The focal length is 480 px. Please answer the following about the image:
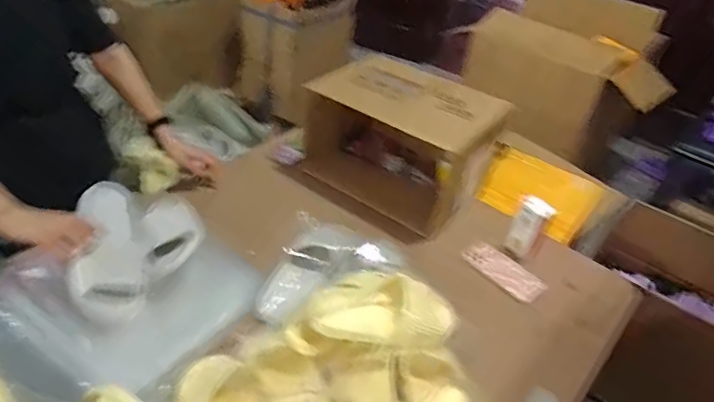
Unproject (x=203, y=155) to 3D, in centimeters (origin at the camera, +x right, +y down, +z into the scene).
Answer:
(-39.1, -11.5, 122.7)

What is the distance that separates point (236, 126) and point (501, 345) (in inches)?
37.88

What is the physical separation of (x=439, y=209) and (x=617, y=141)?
1632 mm

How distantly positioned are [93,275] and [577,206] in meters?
1.123

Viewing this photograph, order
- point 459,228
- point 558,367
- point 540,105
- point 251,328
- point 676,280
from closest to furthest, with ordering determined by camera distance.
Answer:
point 251,328 < point 558,367 < point 459,228 < point 676,280 < point 540,105

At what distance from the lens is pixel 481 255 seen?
1.001 m

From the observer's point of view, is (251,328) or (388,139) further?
(388,139)

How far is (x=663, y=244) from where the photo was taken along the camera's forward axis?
137.4cm

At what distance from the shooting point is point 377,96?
45.76 inches

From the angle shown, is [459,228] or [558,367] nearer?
[558,367]

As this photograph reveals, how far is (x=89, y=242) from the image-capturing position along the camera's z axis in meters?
0.802

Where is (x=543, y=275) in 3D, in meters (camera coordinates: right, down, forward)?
(0.408, 0.162, 1.054)

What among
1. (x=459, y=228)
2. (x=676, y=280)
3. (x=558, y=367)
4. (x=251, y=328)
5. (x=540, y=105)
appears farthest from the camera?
(x=540, y=105)

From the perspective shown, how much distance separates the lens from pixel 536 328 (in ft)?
3.373

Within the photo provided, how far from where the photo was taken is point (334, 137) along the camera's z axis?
48.77 inches

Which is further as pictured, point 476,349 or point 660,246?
point 660,246

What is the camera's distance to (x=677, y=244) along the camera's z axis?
1.356m

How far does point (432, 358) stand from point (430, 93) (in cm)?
64.7

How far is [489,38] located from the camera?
2129 millimetres

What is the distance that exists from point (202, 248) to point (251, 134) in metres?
0.593

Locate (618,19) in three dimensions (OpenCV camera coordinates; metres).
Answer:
(1.076, -0.747, 1.981)

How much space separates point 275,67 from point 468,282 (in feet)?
4.766

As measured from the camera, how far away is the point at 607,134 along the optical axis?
7.567 ft
